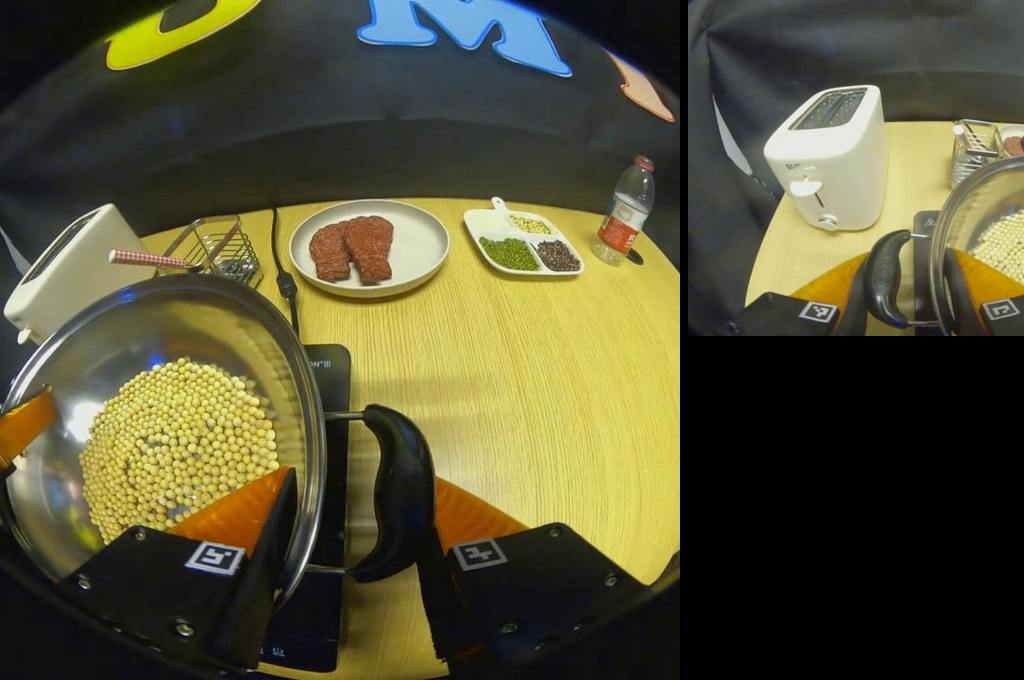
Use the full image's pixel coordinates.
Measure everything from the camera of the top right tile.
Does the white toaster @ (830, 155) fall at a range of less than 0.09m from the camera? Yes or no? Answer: No
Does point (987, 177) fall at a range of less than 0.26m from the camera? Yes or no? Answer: Yes
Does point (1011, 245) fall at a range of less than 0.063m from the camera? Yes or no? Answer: No
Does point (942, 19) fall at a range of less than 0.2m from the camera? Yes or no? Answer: No
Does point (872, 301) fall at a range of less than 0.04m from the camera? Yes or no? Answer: No
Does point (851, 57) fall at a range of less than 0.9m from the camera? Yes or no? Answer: Yes
